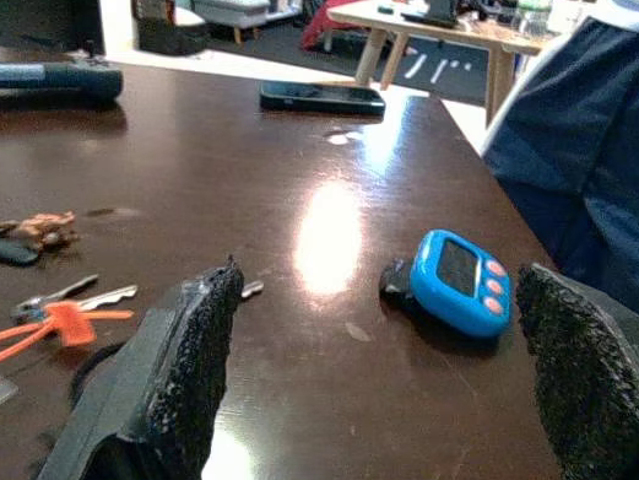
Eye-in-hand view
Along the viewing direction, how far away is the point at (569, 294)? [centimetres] 9.3 cm
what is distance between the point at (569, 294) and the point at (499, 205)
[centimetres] 44.0 cm
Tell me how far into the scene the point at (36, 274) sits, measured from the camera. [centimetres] 30.9 cm
